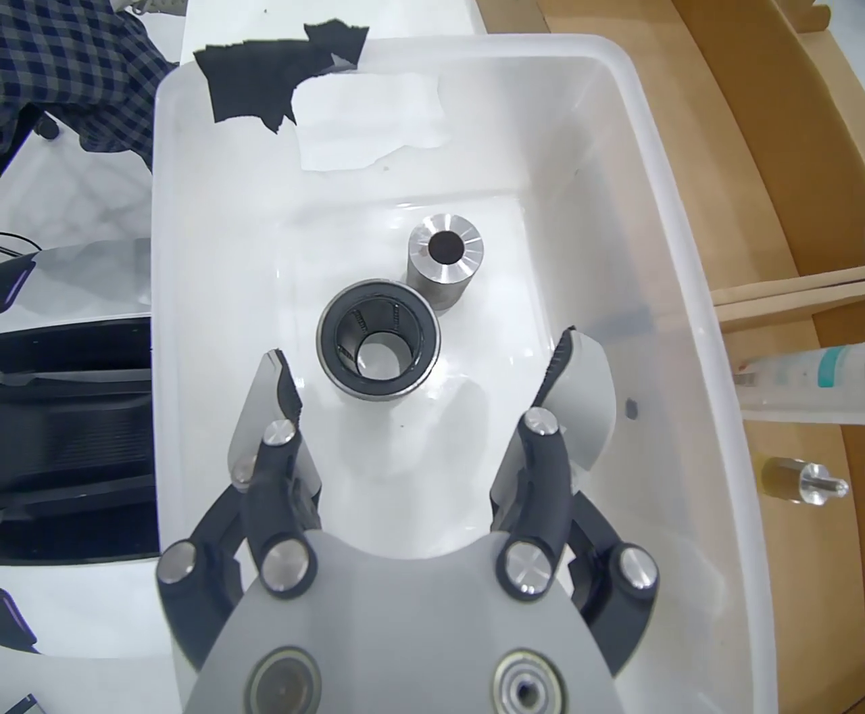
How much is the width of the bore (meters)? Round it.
roughly 0.02 m

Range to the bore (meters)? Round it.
That's 0.16 m.

